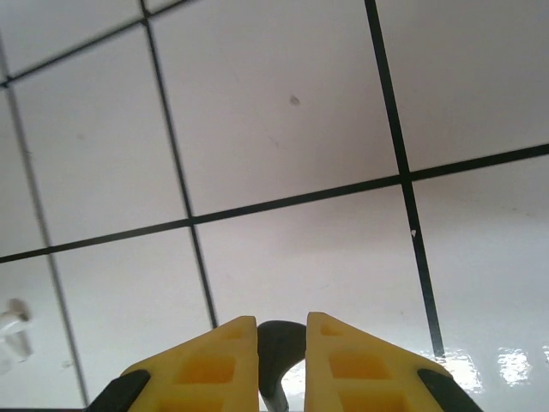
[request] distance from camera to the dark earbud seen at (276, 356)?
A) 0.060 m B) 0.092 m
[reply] B
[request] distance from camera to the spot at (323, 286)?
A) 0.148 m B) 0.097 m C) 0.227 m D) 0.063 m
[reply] A
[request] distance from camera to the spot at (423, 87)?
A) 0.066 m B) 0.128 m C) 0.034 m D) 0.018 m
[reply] B
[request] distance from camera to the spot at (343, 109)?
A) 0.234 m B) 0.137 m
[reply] B
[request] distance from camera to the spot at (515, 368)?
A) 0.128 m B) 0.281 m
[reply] A
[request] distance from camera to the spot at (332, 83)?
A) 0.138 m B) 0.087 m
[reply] A
